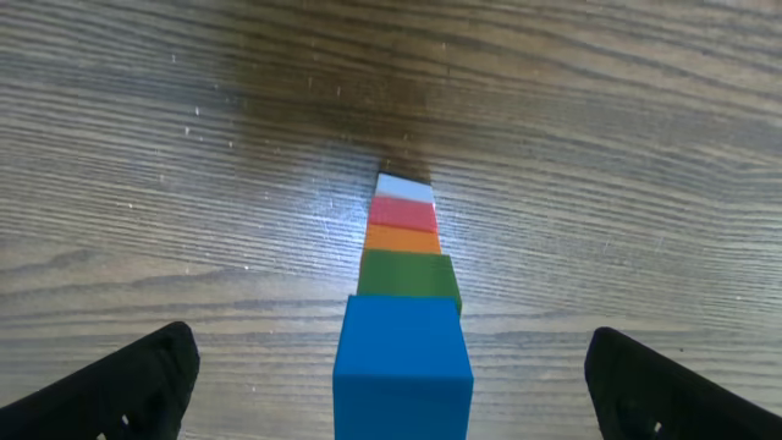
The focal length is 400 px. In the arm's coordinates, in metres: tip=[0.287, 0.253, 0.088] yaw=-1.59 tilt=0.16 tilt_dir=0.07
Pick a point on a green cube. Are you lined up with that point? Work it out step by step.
Green cube: at (409, 273)
Going straight down, the gripper lands at: (390, 346)
Offset right in the picture: about 0.005 m
Offset up in the picture: about 0.012 m
Picture right, in the arm's axes = (cos(yaw), sin(yaw)) = (cos(-1.59), sin(-1.59)) = (-0.019, -1.000)
Picture up, in the arm's axes = (-sin(yaw), cos(yaw)) = (1.000, -0.019)
Move = offset right * picture right + offset up * picture up = 0.005 * (-0.019, -1.000) + 0.012 * (1.000, -0.019) = (0.012, -0.005) m
Target = tip + move = (0.287, 0.253) + (0.012, -0.005) = (0.299, 0.248) m
Length of the move = sqrt(0.012^2 + (-0.005)^2) = 0.013 m
Lined up (within 0.02 m)? 0.013 < 0.02, so yes
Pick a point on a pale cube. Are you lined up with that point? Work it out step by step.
Pale cube: at (402, 187)
Going straight down, the gripper lands at: (390, 346)
Offset right in the picture: about 0.003 m
Offset up in the picture: about 0.018 m
Picture right, in the arm's axes = (cos(yaw), sin(yaw)) = (cos(-1.59), sin(-1.59)) = (-0.019, -1.000)
Picture up, in the arm's axes = (-sin(yaw), cos(yaw)) = (1.000, -0.019)
Move = offset right * picture right + offset up * picture up = 0.003 * (-0.019, -1.000) + 0.018 * (1.000, -0.019) = (0.018, -0.003) m
Target = tip + move = (0.287, 0.253) + (0.018, -0.003) = (0.305, 0.250) m
Length of the move = sqrt(0.018^2 + (-0.003)^2) = 0.018 m
Lined up (within 0.02 m)? 0.018 < 0.02, so yes
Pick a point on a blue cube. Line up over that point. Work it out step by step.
Blue cube: at (402, 373)
Going straight down, the gripper lands at: (390, 346)
Offset right in the picture: about 0.003 m
Offset up in the picture: about 0.008 m (measured in the arm's xy plane; from this camera angle, the point appears below the landing spot)
Picture right, in the arm's axes = (cos(yaw), sin(yaw)) = (cos(-1.59), sin(-1.59)) = (-0.019, -1.000)
Picture up, in the arm's axes = (-sin(yaw), cos(yaw)) = (1.000, -0.019)
Move = offset right * picture right + offset up * picture up = 0.003 * (-0.019, -1.000) + 0.008 * (1.000, -0.019) = (0.008, -0.003) m
Target = tip + move = (0.287, 0.253) + (0.008, -0.003) = (0.295, 0.250) m
Length of the move = sqrt(0.008^2 + (-0.003)^2) = 0.009 m
Lined up before the move (within 0.02 m)? 0.009 < 0.02, so yes
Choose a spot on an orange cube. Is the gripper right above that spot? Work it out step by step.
Orange cube: at (402, 240)
Going straight down, the gripper lands at: (390, 346)
Offset right in the picture: about 0.003 m
Offset up in the picture: about 0.013 m
Picture right, in the arm's axes = (cos(yaw), sin(yaw)) = (cos(-1.59), sin(-1.59)) = (-0.019, -1.000)
Picture up, in the arm's axes = (-sin(yaw), cos(yaw)) = (1.000, -0.019)
Move = offset right * picture right + offset up * picture up = 0.003 * (-0.019, -1.000) + 0.013 * (1.000, -0.019) = (0.013, -0.003) m
Target = tip + move = (0.287, 0.253) + (0.013, -0.003) = (0.300, 0.250) m
Length of the move = sqrt(0.013^2 + (-0.003)^2) = 0.013 m
Lined up (within 0.02 m)? 0.013 < 0.02, so yes
